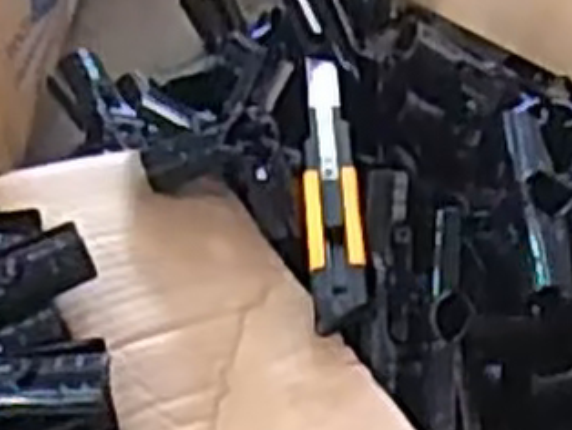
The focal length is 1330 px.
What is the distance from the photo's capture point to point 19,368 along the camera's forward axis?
2.098ft

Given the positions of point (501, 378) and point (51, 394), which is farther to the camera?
point (501, 378)

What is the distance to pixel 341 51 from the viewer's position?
838 mm

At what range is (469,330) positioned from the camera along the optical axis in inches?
28.55

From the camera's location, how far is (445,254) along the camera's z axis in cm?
74.5

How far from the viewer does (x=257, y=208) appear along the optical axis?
0.771m

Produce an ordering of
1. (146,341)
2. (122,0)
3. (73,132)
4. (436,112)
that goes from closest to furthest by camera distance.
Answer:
(146,341), (436,112), (73,132), (122,0)

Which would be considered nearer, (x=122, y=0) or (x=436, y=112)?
(x=436, y=112)

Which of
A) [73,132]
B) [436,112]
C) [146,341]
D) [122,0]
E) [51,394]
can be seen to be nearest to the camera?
[51,394]

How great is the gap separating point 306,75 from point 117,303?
0.204 m

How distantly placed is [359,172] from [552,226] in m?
0.122

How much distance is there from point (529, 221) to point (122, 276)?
0.224 m

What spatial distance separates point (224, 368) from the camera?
27.84 inches

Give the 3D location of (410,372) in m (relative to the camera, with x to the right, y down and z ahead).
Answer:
(0.069, 0.087, 0.732)

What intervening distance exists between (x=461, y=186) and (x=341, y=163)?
0.086 meters

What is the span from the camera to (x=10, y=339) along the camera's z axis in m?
0.657

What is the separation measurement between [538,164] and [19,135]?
32.7 cm

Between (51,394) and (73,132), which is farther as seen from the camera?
(73,132)

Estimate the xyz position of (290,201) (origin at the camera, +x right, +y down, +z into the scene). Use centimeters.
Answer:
(0.3, -0.8, 77.2)

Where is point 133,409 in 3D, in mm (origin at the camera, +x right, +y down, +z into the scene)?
(-76, 97, 677)

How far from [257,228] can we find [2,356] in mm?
179

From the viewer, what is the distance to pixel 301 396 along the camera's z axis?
2.300 feet

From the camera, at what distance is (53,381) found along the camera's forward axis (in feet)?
2.075
